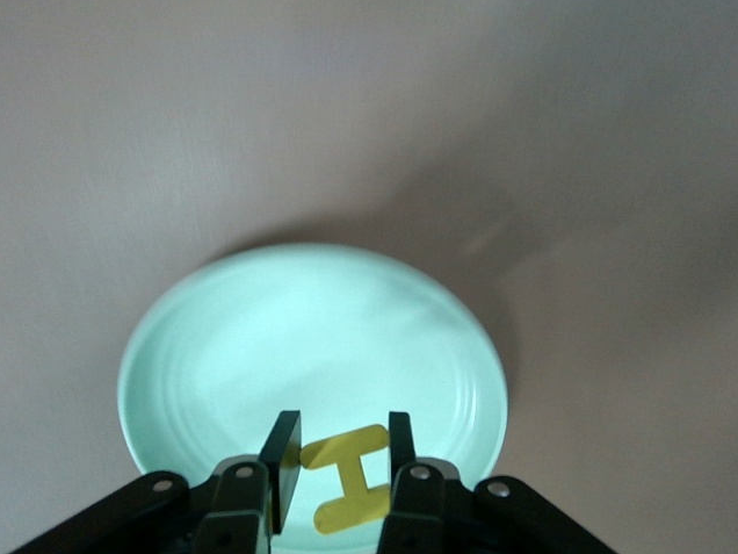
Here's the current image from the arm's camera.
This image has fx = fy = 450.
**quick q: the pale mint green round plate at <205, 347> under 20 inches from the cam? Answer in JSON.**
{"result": true}

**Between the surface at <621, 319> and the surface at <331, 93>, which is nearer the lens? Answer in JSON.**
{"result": "surface at <331, 93>"}

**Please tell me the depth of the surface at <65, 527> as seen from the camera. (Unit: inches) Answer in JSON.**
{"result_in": 3.7}

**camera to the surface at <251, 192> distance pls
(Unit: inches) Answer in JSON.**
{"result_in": 8.4}

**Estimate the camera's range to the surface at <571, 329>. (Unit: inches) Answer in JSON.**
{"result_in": 9.7}

